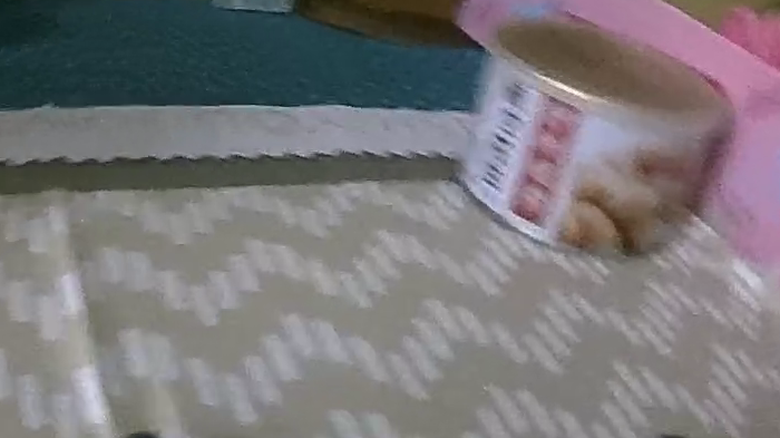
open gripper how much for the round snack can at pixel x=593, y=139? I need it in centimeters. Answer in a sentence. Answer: The round snack can at pixel x=593, y=139 measures 7.8 centimetres across.
